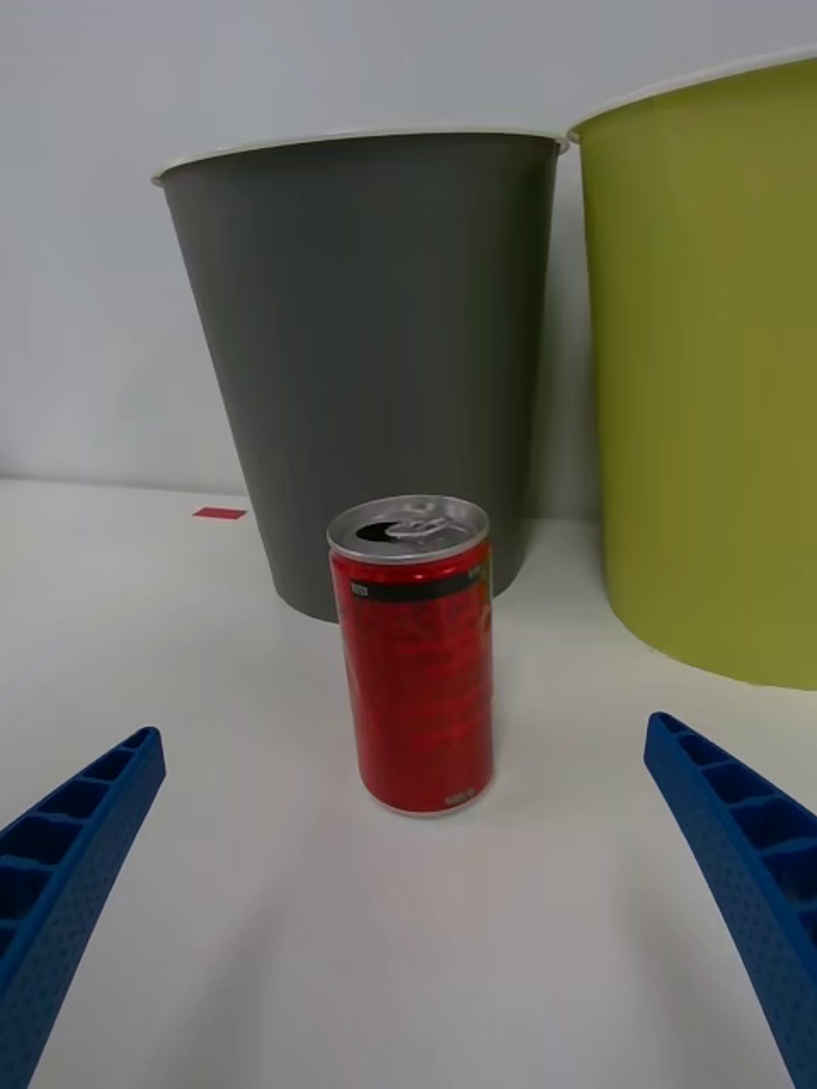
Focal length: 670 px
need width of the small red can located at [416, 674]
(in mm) 48
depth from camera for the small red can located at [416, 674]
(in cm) 20.9
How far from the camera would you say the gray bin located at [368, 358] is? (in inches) 11.5
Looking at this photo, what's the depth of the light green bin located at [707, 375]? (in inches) 9.8
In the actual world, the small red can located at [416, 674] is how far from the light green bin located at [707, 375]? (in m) 0.157
